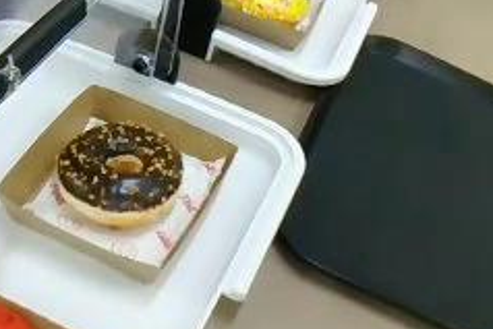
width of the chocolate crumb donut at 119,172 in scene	90 mm
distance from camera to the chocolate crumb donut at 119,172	543 mm
